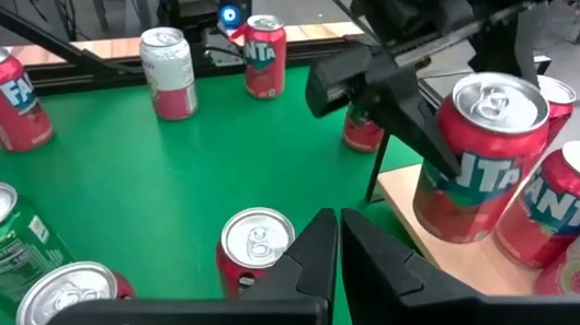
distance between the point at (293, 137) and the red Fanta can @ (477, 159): 35.4 cm
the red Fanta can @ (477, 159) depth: 20.2 cm
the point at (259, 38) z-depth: 53.2 cm
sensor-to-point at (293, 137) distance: 53.9 cm
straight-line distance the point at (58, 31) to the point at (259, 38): 126.5 cm
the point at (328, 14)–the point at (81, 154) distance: 273.3 cm
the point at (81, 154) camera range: 48.8 cm
